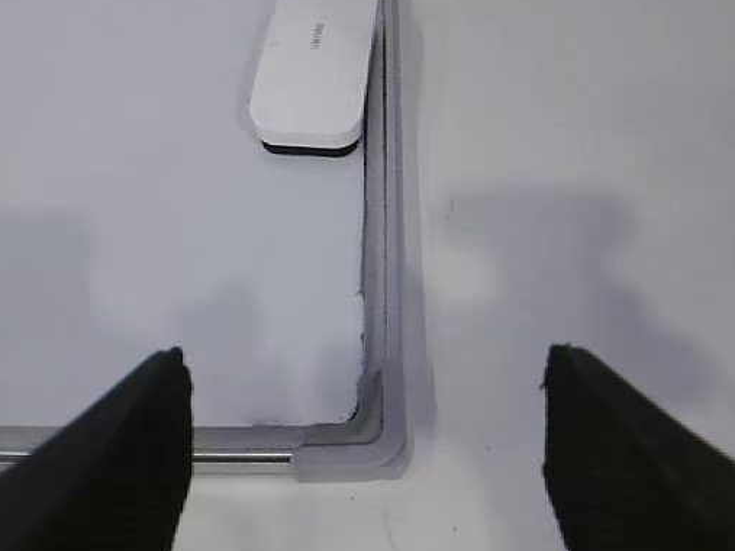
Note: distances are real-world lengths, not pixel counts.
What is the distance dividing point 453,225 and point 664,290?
0.343ft

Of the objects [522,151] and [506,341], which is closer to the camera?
[506,341]

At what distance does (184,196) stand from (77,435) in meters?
0.29

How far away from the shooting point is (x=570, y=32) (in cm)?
44.0

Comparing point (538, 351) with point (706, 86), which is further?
point (706, 86)

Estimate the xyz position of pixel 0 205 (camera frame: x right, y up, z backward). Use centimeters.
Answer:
(-18.8, 3.6, -36.7)

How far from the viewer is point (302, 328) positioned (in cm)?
32.8

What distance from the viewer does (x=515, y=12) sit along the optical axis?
0.45 metres

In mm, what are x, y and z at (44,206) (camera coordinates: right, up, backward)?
(-166, 36, -367)

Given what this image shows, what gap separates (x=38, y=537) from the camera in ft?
0.24

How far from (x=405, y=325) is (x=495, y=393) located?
50mm

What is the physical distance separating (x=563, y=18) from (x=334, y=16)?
5.83 inches

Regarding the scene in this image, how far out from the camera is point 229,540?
0.28 metres

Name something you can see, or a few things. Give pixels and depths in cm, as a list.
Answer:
- eraser (319, 58): 39.8 cm

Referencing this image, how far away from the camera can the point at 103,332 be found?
328 mm

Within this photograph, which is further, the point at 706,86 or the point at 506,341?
the point at 706,86

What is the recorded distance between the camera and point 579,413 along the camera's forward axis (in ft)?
0.33

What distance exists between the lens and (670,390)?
313 millimetres
